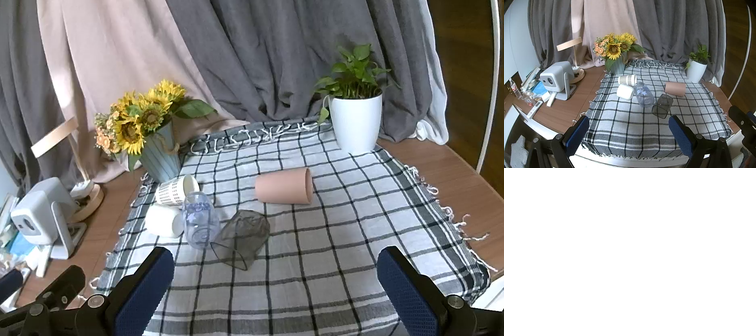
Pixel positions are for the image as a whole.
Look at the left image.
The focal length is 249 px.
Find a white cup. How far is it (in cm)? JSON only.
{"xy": [164, 219], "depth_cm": 46.2}
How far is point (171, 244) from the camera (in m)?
0.47
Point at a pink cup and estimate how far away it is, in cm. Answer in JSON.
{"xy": [283, 185], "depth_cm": 48.3}
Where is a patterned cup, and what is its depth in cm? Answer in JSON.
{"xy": [176, 188], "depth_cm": 54.1}
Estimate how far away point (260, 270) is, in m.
0.39
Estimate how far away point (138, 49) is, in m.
0.59
